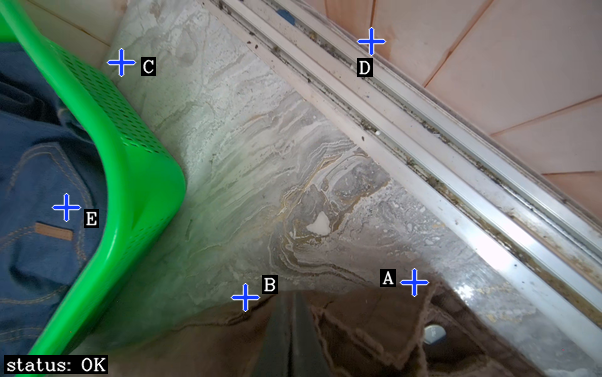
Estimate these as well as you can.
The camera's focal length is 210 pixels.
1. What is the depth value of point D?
around 20.5 centimetres
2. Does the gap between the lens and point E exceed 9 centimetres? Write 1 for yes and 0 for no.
1
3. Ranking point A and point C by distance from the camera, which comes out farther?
point C
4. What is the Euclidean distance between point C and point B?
around 29.4 centimetres
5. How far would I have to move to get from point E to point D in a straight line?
around 31.6 centimetres
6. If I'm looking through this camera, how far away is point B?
around 21.6 centimetres
